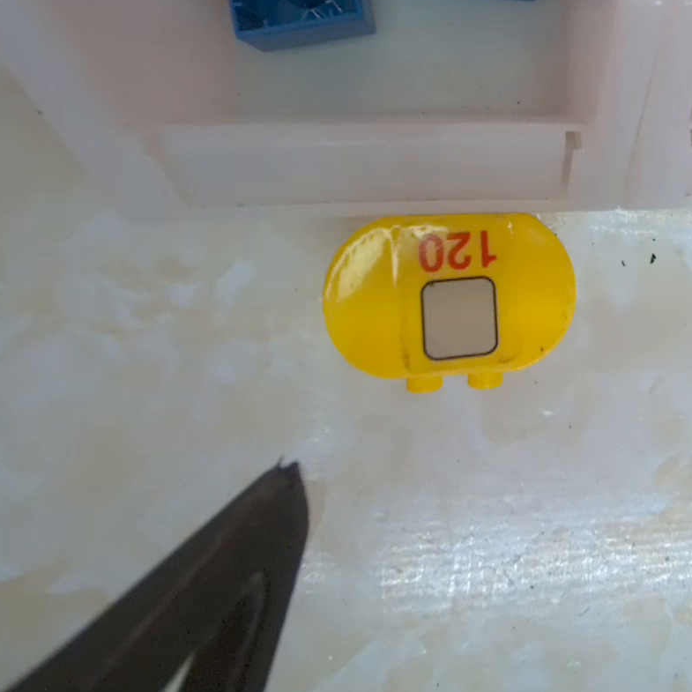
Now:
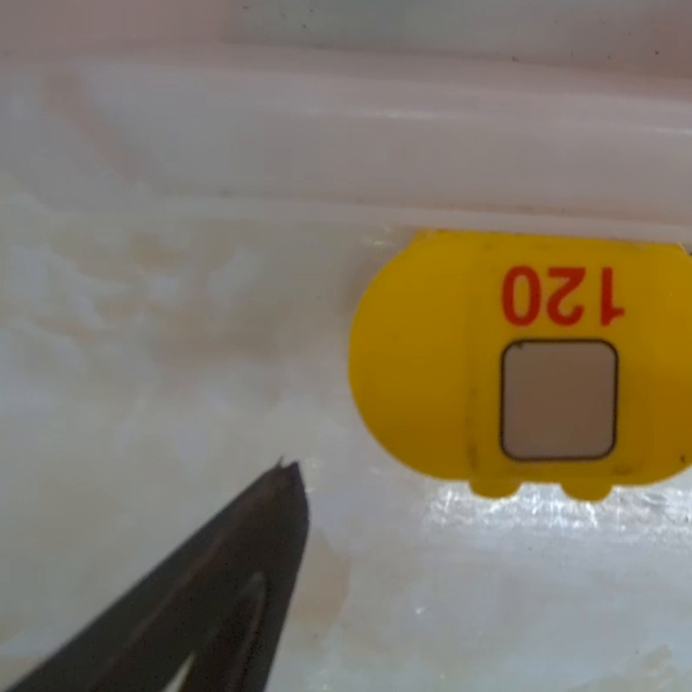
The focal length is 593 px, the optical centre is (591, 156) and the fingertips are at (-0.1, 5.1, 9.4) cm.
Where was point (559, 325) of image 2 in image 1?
[456, 269]
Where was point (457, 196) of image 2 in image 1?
[388, 192]
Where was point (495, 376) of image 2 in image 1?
[418, 306]
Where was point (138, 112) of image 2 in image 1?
[197, 154]
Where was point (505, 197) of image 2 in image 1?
[417, 190]
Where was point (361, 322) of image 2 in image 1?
[330, 280]
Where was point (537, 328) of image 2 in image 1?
[442, 272]
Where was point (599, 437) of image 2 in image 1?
[487, 340]
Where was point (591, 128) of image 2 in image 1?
[461, 141]
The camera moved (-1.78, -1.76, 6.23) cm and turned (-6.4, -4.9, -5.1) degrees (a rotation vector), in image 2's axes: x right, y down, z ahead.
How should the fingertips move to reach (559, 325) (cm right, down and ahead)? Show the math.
Match in image 1: (456, 269)
Lens distortion: small
With the camera's turn undone = (456, 269) rotated by (6.4, 4.9, 5.1) degrees = (504, 191)
Parallax in y = 191 - 325 = -134 px
Pixels from centre = 191 - 156 = 35 px
Depth = (focal length * move down - pixels from centre * move ahead) / parallax = (593 * (-1.76) - 35 * 6.23) / (-134) = (-1043.68 - 218.05) / (-134) = -1261.73 / (-134) = 9.4 cm
Right of the camera ≈ -0.5 cm
Down from the camera ≈ 2.5 cm
From the fingertips = (right, down, depth) - fingertips = (-0.5, 2.5, 9.4) - (-0.1, 5.1, 9.4) = (-0.4, -2.6, 0.0) cm
If I closed now, would that point be between the fingertips? no
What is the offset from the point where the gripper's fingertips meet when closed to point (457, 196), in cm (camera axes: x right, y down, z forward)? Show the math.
Match in image 1: (388, 192)
Lens distortion: small
With the camera's turn undone = (388, 192) rotated by (6.4, 4.9, 5.1) degrees = (444, 110)
Parallax in y = 110 - 196 = -86 px
Pixels from centre = 110 - 156 = -46 px
Depth = (focal length * move down - pixels from centre * move ahead) / parallax = (593 * (-1.76) - (-46) * 6.23) / (-86) = (-1043.68 - (-286.58)) / (-86) = -757.1 / (-86) = 8.8 cm
Right of the camera = (x - centre x) * depth / focal length = (457 - 591) * 8.8 / 593 = -2.0 cm
Down from the camera = (y - centre y) * depth / focal length = (196 - 156) * 8.8 / 593 = 0.6 cm
From the fingertips = (right, down, depth) - fingertips = (-2.0, 0.6, 8.8) - (-0.1, 5.1, 9.4) = (-1.9, -4.5, -0.6) cm
If I closed now, would that point be between the fingertips? no
